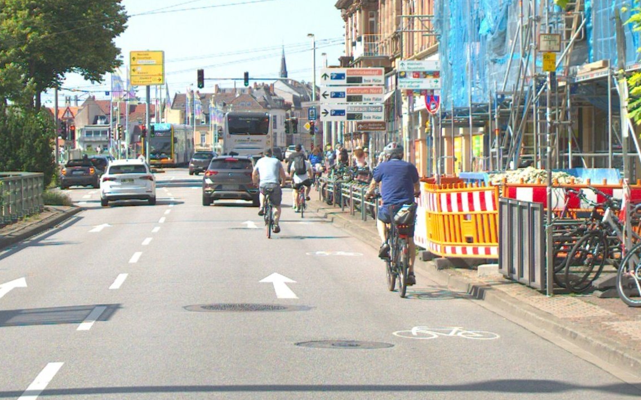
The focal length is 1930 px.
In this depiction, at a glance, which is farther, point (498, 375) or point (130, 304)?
point (130, 304)

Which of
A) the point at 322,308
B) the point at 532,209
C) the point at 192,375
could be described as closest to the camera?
the point at 192,375

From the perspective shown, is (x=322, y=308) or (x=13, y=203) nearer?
(x=322, y=308)

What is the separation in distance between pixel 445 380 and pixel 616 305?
19.5 ft

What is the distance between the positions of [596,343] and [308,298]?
5.78 m

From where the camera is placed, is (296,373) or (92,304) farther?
(92,304)

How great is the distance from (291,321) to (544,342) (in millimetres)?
2949

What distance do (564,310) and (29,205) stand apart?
92.8 feet

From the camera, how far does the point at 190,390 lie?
12.9 m

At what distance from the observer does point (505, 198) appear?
24467mm

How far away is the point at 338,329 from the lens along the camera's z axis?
17581mm

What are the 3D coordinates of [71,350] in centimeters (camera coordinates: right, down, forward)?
(-202, 122, 1563)

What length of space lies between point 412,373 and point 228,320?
4797 mm

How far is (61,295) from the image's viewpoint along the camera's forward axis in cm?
2227

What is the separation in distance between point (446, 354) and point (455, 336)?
1.66m

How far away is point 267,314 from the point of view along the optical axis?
63.0 feet

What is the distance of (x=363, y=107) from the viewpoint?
6301 centimetres

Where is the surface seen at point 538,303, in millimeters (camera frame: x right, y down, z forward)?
(2218, 1044, 19718)

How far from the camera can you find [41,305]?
2072 cm

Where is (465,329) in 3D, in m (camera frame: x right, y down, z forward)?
(1.33, 1.18, 17.72)

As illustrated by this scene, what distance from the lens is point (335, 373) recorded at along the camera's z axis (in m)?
13.9

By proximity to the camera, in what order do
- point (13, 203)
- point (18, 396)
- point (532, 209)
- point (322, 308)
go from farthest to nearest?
point (13, 203)
point (532, 209)
point (322, 308)
point (18, 396)

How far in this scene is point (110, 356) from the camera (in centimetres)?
1509
